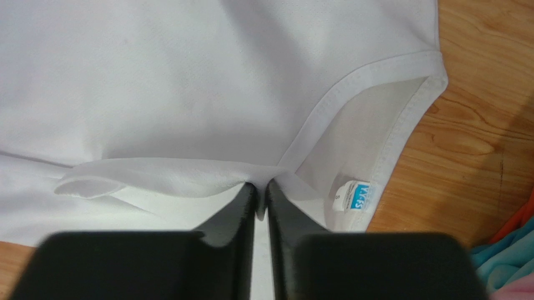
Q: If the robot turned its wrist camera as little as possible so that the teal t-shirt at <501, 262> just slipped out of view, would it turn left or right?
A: left
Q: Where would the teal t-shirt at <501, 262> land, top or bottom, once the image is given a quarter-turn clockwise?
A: bottom
